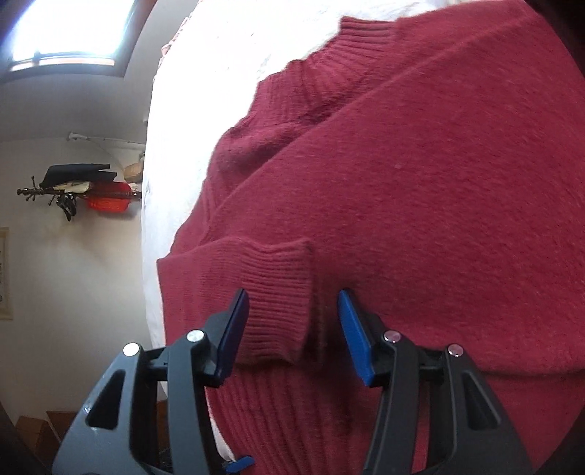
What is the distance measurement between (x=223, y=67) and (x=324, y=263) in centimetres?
38.7

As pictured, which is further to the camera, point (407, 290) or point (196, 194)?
point (196, 194)

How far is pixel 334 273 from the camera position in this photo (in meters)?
0.125

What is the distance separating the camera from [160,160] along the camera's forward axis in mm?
526

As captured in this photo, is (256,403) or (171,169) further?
(171,169)

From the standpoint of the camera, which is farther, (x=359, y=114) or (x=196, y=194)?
(x=196, y=194)

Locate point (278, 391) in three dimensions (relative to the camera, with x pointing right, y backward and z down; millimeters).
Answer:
(-13, -158, 127)

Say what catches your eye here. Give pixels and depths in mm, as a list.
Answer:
- red basket (109, 201): 1609 mm

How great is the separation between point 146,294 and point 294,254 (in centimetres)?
72.4

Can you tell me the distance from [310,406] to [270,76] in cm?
29.7

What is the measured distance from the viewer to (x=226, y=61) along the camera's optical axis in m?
0.291

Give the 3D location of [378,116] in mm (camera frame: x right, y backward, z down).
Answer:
(48, -108, -71)

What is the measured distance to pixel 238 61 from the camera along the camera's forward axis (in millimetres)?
257

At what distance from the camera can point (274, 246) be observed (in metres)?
0.152

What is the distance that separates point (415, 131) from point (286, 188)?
9.4 centimetres

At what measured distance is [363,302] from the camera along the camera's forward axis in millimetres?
112

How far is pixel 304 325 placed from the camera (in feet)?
0.430

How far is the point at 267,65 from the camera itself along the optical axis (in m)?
0.200
